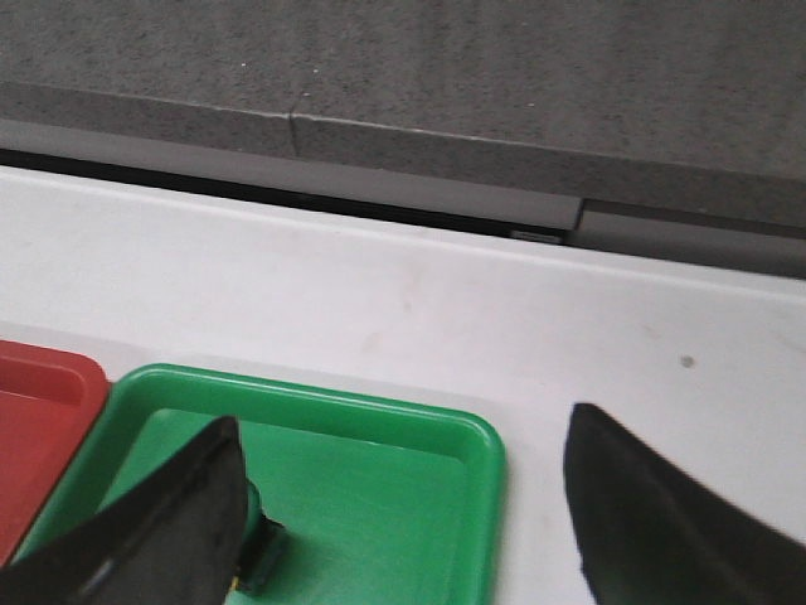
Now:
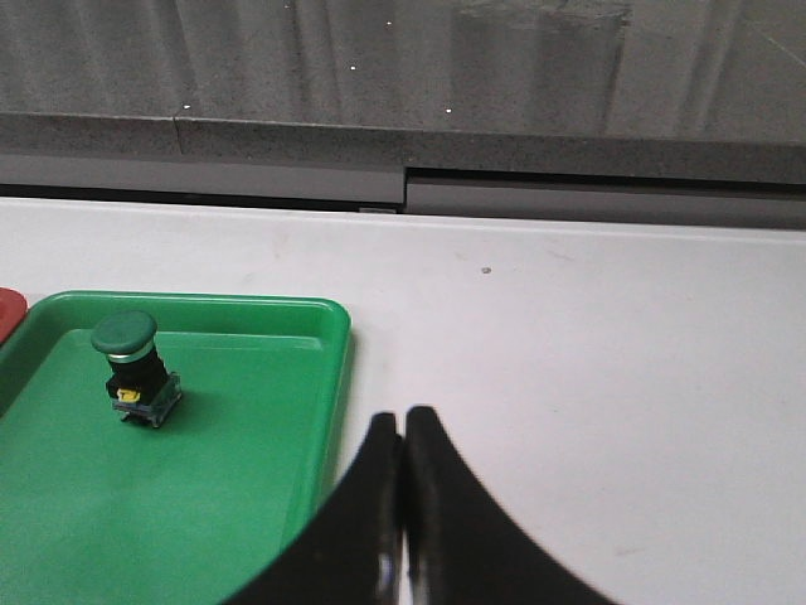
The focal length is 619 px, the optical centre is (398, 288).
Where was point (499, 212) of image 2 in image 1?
[706, 257]
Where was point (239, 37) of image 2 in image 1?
out of view
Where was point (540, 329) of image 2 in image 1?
[771, 485]
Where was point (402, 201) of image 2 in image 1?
[571, 228]
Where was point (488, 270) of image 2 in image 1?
[690, 361]
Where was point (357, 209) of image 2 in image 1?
[509, 234]
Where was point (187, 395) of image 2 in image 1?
[292, 541]
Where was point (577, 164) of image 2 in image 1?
out of view
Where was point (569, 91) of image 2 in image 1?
out of view
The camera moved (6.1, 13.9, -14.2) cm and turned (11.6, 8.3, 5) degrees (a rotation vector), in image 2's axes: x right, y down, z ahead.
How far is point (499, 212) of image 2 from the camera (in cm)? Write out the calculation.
In image 1: (706, 257)
Lens distortion: small
Without the rotation = (706, 257) rotated by (-11.6, -8.3, -5) degrees = (604, 360)
Parallax in y = 360 - 212 = 148 px
Pixels from centre = 360 - 288 = 72 px
Depth = (focal length * move down - pixels from centre * move ahead) / parallax = (619 * 13.9 - 72 * (-14.2)) / 148 = (8604.1 - (-1022.4)) / 148 = 9626.5 / 148 = 65.0 cm
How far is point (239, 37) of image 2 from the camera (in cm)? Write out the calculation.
In image 1: out of view, so can't triangulate
Estimated depth ~ 81.2 cm
